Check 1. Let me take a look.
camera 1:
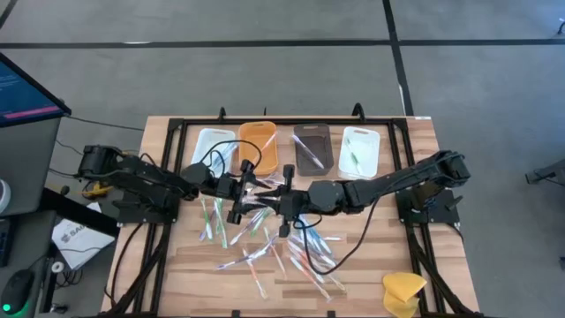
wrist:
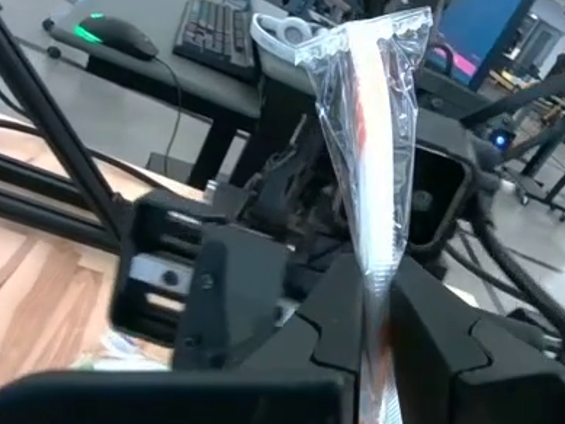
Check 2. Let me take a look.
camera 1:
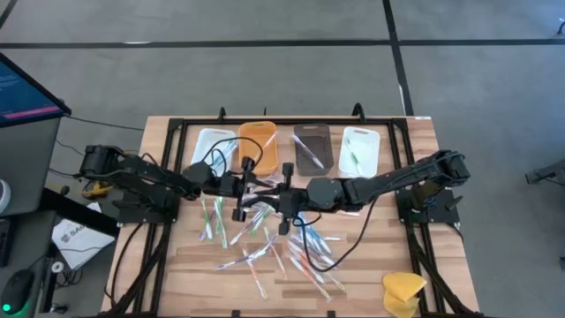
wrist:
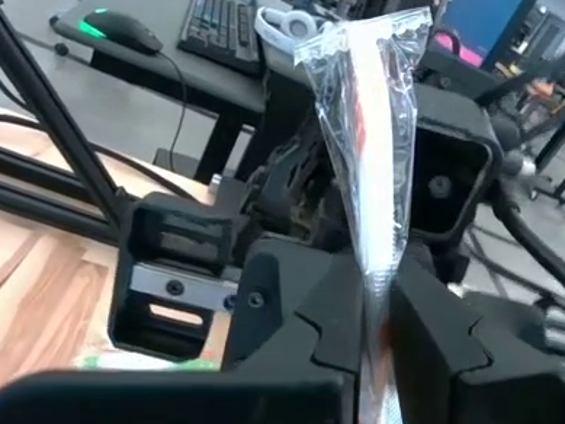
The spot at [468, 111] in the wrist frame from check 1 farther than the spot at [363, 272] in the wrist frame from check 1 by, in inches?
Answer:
5.0 inches.
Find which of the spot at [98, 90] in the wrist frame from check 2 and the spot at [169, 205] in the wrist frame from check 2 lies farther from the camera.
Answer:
The spot at [98, 90] in the wrist frame from check 2.
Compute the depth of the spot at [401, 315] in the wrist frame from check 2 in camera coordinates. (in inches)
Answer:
3.2 inches.
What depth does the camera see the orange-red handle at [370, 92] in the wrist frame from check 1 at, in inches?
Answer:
4.4 inches.
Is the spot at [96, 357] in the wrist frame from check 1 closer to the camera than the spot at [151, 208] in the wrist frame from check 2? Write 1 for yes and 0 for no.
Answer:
0
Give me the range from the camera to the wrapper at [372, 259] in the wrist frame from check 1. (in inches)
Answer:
3.9 inches.
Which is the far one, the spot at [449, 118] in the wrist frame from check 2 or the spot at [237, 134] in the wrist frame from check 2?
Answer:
The spot at [237, 134] in the wrist frame from check 2.
